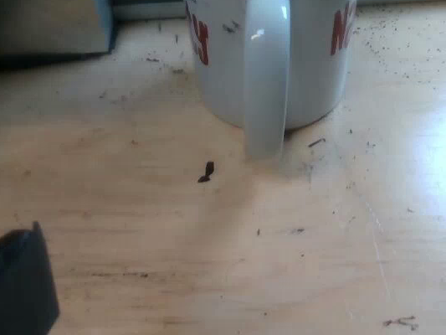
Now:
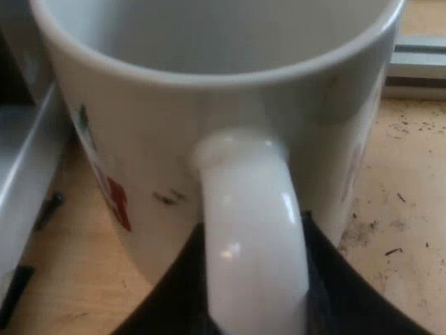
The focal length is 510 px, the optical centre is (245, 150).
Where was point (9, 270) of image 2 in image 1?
out of view
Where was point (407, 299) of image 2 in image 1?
[335, 182]
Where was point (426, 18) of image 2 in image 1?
out of view
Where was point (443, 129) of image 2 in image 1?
[358, 29]
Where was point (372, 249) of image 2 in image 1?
[295, 143]
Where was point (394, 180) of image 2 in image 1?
hidden
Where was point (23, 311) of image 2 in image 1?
out of view
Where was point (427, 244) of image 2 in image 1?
[350, 131]
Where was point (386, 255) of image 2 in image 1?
[310, 145]
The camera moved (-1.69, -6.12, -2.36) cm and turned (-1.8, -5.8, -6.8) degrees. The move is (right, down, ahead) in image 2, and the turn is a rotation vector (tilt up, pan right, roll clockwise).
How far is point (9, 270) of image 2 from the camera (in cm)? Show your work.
In image 1: out of view, so can't triangulate
Estimated depth ≈ 24.7 cm
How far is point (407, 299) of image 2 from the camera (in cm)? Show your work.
In image 1: (335, 182)
Lens distortion: small
Without the rotation = (335, 182) rotated by (1.8, 5.8, 6.8) degrees = (385, 180)
Parallax in y = 180 - 299 = -119 px
Pixels from centre = 180 - 150 = 30 px
Depth = (focal length * move down - pixels from centre * move ahead) / parallax = (510 * (-6.12) - 30 * (-2.36)) / (-119) = (-3121.2 - (-70.8)) / (-119) = -3050.4 / (-119) = 25.6 cm
